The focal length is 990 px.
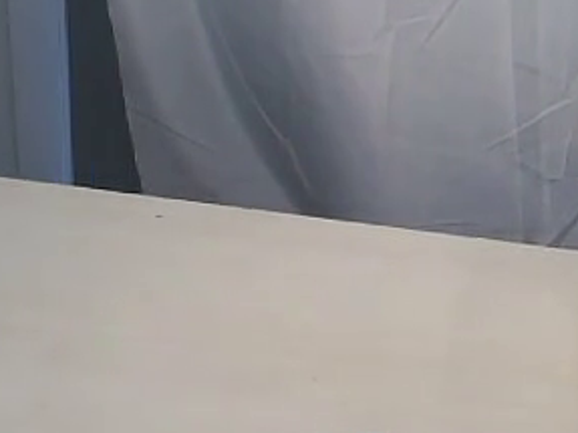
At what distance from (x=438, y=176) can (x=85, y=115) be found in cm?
38.9

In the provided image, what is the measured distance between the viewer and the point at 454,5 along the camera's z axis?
803mm

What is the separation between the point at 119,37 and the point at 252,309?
463mm

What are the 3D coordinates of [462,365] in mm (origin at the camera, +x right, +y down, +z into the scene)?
(95, 82, 539)

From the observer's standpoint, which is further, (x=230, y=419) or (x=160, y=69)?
(x=160, y=69)

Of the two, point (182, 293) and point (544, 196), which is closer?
point (182, 293)

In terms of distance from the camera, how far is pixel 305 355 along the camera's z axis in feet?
1.766

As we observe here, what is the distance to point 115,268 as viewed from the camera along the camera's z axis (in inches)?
24.35

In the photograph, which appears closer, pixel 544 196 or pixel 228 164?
pixel 544 196

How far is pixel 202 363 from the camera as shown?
1.726 feet

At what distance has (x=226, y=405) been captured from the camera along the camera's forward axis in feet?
1.611

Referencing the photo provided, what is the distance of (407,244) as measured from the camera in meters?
0.680

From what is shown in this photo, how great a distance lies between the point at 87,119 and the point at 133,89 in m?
0.087

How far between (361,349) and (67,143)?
602 mm

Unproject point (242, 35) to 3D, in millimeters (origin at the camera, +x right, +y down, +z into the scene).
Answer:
(-41, -163, 899)

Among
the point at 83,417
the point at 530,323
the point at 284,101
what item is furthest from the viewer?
the point at 284,101

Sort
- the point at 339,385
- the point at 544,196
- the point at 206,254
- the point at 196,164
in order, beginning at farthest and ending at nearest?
the point at 196,164 → the point at 544,196 → the point at 206,254 → the point at 339,385

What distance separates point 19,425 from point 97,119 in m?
0.607

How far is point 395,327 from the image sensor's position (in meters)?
0.572

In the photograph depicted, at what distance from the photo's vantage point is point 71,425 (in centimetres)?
47.0

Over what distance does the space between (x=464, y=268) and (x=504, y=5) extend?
0.832 feet

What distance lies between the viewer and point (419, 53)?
830mm

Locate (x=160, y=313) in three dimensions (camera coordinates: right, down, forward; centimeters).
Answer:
(-7.4, 5.6, 57.2)
